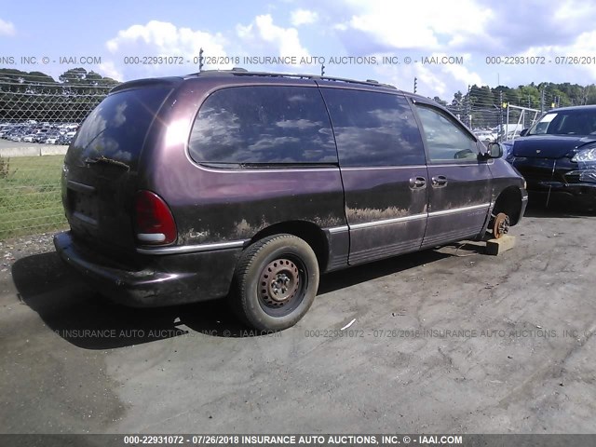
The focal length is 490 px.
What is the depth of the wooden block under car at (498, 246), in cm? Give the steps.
Opposite edges: (485, 249), (515, 240)
Real size: about 38.3 cm
Size in the image = sqrt((515 - 485)^2 + (249 - 240)^2) = 31 px
Depth = focal length * real size / size in the image = 490 * 38.3 / 31 = 605.4 cm
